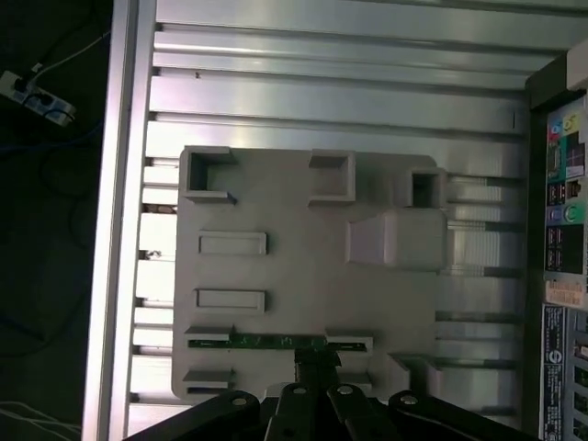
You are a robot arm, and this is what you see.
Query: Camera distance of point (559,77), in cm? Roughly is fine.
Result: 27 centimetres.
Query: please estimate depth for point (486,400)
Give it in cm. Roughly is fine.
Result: 31 centimetres.
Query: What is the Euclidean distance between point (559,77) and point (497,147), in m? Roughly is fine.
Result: 0.07 metres.
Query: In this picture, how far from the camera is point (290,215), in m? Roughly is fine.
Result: 0.30 metres.
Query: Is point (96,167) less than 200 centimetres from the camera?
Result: Yep.
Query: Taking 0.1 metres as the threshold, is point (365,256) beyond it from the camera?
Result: Yep.
